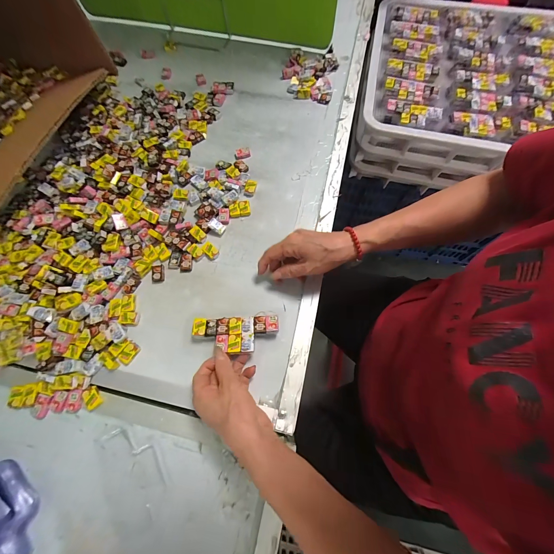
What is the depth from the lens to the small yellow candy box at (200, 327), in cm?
37.2
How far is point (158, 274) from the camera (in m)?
0.405
